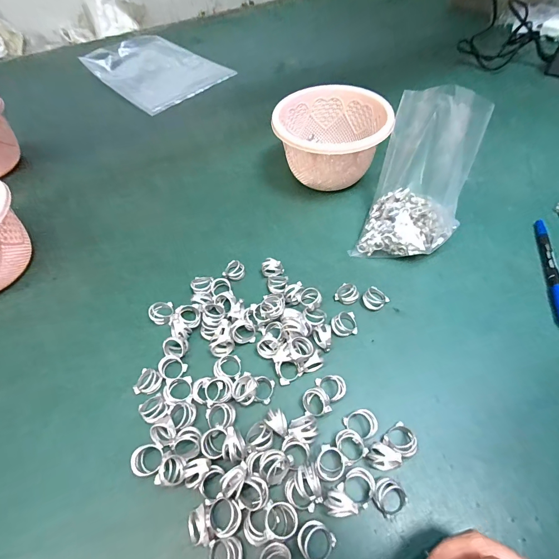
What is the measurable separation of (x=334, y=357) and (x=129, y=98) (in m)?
0.64

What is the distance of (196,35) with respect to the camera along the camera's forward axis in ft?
2.71

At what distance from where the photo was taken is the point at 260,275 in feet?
1.20

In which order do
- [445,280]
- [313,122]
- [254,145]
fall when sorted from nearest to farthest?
[445,280] < [313,122] < [254,145]

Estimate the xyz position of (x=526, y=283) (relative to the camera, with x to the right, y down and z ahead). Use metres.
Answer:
(0.262, 0.004, 0.334)

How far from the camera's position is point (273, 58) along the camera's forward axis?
69.0 centimetres

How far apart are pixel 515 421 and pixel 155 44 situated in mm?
963

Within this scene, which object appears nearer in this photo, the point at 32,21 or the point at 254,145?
the point at 254,145

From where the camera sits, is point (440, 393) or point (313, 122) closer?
point (440, 393)

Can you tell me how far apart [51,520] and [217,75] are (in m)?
0.73

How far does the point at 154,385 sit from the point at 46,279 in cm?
21.3

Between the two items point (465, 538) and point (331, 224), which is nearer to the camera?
point (465, 538)

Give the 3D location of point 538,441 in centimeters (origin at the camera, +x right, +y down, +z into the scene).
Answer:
(20.8, 13.0, 25.4)

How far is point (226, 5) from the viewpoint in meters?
1.54

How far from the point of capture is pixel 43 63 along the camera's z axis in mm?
744

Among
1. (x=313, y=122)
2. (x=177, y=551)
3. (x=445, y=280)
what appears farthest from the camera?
(x=313, y=122)

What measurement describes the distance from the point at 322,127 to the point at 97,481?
1.609 ft

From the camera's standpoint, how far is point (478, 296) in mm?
335

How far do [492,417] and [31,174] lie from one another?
0.68 meters

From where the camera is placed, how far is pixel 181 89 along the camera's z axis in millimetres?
625

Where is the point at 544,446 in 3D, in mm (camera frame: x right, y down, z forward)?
(211, 133, 251)

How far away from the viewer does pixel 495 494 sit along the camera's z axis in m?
0.23

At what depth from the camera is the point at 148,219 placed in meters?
0.44
